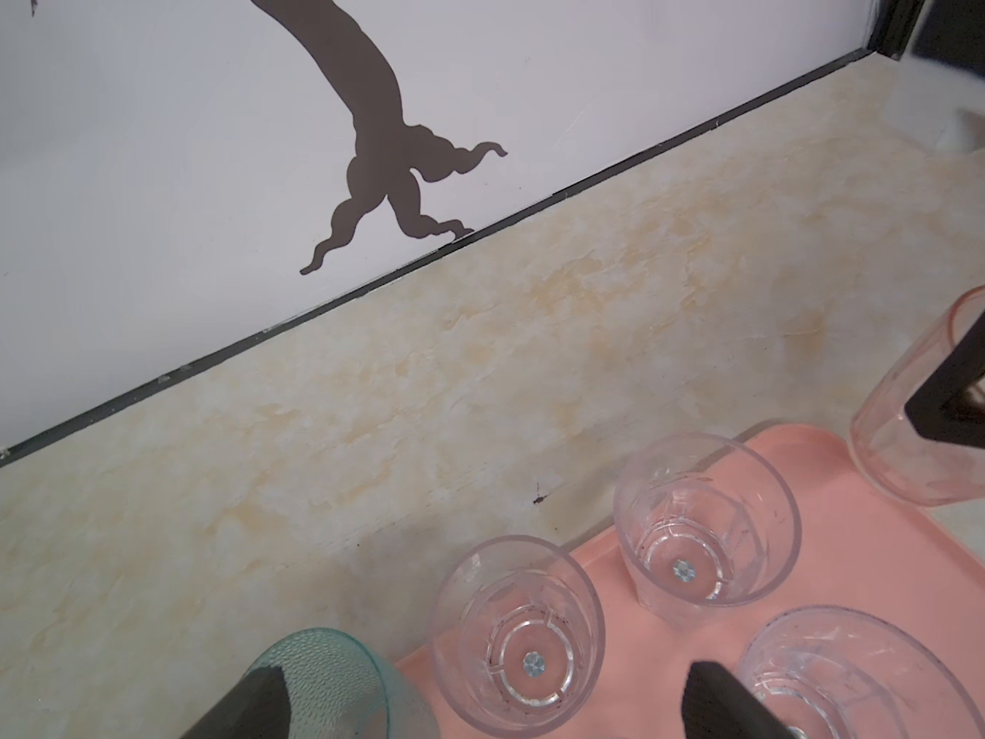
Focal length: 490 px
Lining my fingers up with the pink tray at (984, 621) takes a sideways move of 274mm to the right.
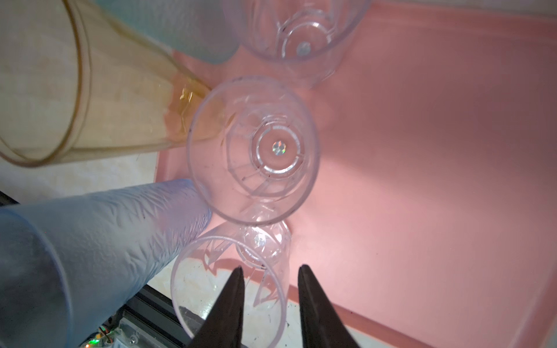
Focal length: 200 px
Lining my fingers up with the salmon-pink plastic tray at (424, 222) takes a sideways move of 139mm to the right.
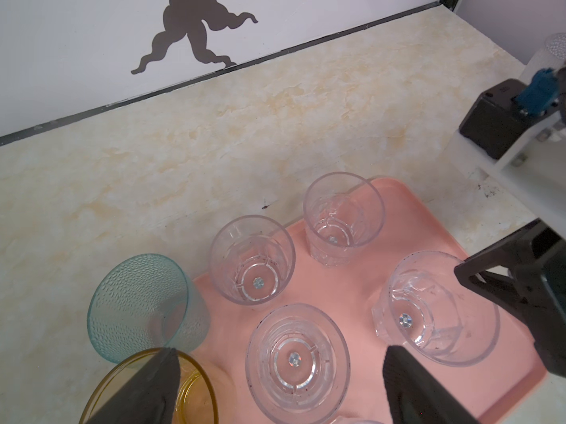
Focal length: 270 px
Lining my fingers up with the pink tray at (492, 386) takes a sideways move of 224mm to the right.
